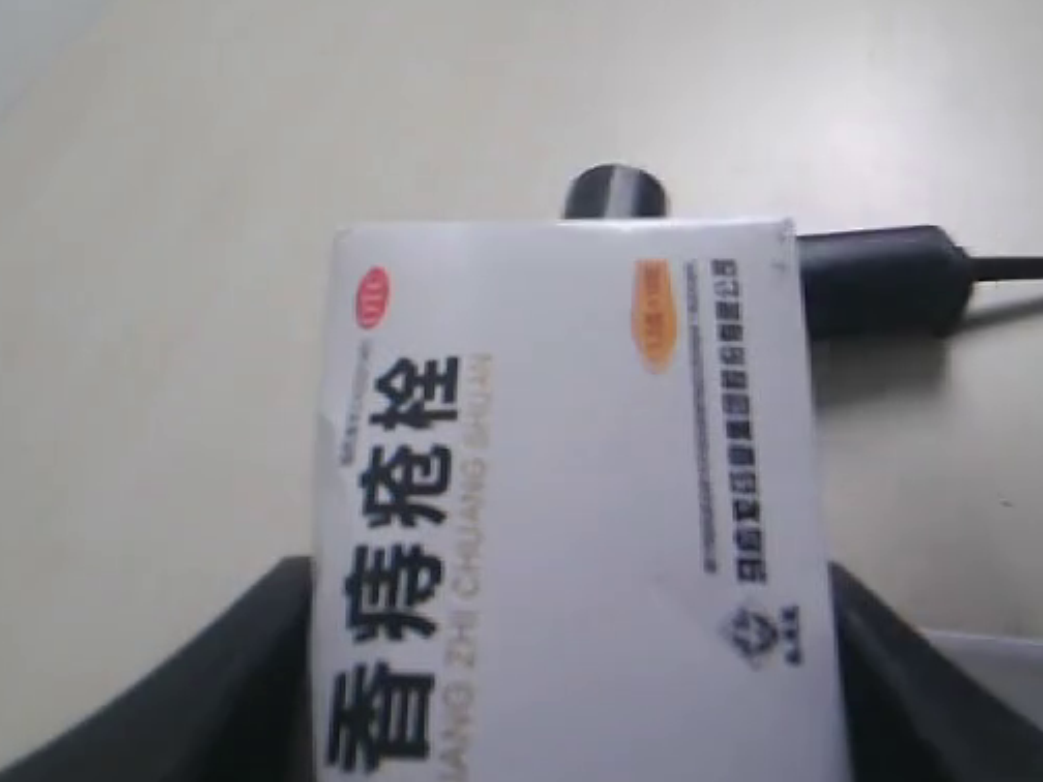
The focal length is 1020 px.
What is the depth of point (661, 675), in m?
0.090
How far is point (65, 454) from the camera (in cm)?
36.7
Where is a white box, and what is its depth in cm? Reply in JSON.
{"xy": [565, 429], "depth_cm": 10.0}
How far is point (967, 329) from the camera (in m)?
0.360
